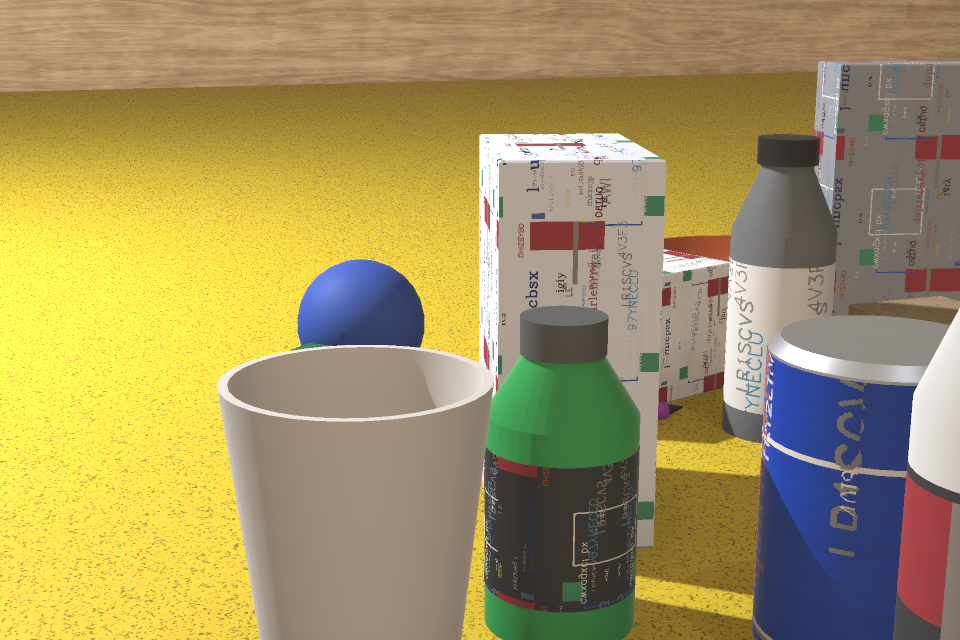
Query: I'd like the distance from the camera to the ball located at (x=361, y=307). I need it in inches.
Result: approx. 28.7 inches
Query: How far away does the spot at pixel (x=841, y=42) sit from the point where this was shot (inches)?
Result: approx. 159.9 inches
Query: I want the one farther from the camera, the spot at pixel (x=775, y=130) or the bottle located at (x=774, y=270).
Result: the spot at pixel (x=775, y=130)
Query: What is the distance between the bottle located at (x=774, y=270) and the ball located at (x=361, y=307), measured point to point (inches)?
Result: approx. 8.7 inches
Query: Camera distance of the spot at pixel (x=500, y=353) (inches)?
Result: approx. 20.5 inches
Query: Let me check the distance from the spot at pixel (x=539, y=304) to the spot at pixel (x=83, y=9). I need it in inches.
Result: approx. 113.8 inches
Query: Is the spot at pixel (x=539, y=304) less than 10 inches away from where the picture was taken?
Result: no
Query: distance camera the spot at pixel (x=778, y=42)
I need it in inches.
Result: approx. 156.2 inches
